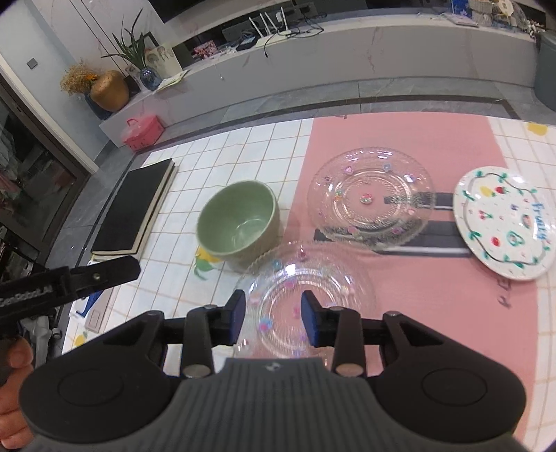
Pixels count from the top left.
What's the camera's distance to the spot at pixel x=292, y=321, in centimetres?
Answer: 24.9
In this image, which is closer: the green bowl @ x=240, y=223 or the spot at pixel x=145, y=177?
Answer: green bowl @ x=240, y=223
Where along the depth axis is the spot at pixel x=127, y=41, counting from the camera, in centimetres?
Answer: 120.9
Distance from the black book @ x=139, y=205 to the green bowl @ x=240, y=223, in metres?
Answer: 0.229
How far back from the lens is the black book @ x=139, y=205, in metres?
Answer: 0.425
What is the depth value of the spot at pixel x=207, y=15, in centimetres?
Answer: 111.8
